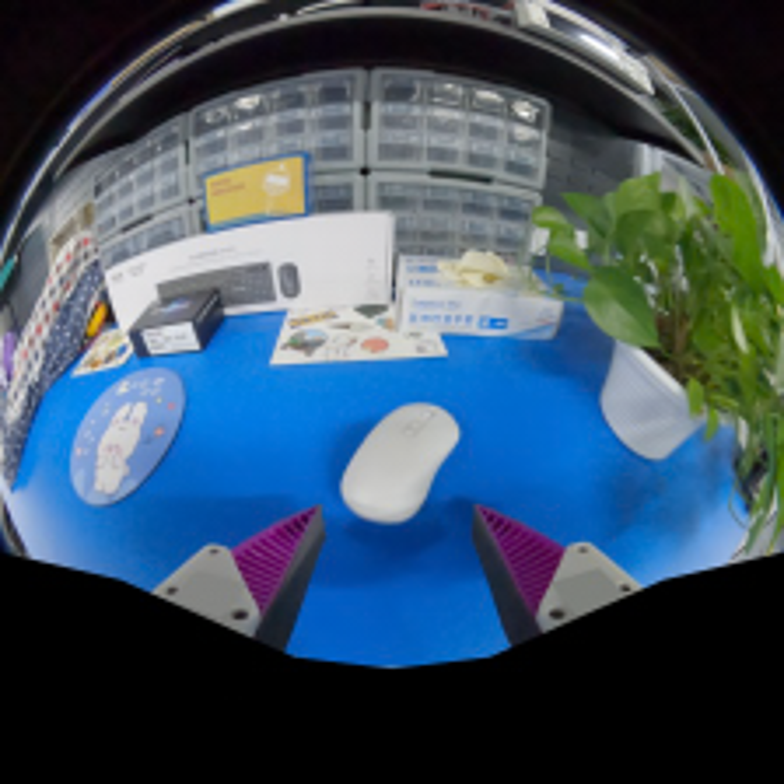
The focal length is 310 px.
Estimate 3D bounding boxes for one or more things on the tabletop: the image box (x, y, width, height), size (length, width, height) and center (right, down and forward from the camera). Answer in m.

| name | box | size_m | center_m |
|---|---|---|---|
| white computer mouse | [340, 402, 118, 123] | [0.110, 0.058, 0.030] | [0.009, 0.054, 0.232] |

